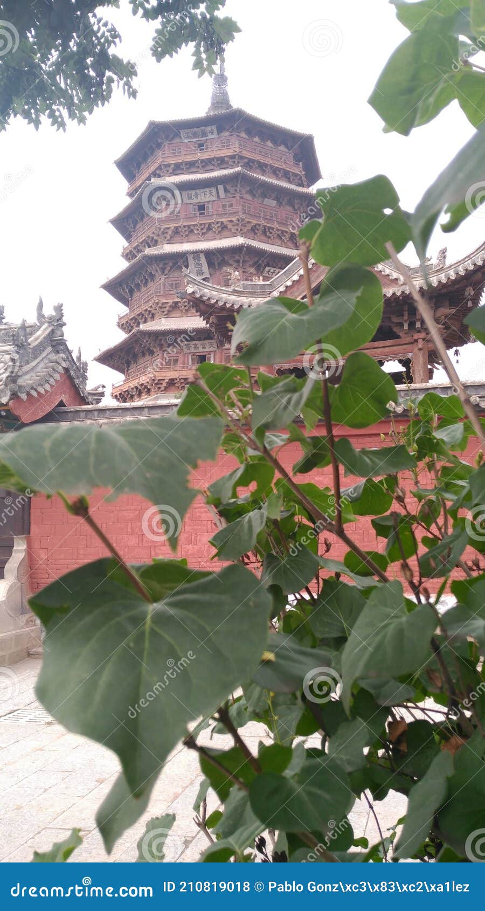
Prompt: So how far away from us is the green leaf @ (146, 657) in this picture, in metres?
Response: Looks like 0.264 metres.

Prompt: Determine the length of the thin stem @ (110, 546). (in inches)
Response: Somewhere around 2.0 inches.

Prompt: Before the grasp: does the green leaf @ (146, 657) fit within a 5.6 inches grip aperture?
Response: Yes

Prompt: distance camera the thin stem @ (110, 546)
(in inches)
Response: It's about 10.5 inches away.

